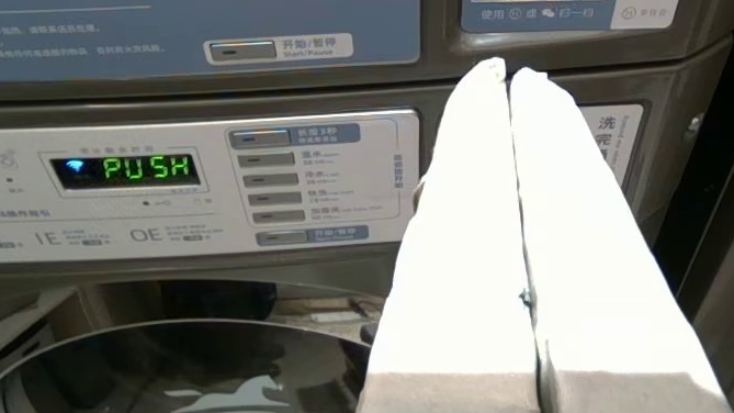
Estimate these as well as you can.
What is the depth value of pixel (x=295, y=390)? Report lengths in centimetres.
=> About 60.5 centimetres from the camera.
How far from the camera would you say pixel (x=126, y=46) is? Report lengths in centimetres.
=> Its depth is about 31.2 centimetres.
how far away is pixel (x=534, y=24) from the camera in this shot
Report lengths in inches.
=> It's roughly 12.3 inches from the lens.
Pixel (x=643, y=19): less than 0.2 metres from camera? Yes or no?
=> No.
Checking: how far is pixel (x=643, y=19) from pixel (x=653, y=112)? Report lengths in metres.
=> 0.065 metres or so.
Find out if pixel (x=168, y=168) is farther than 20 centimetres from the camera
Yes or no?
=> Yes.
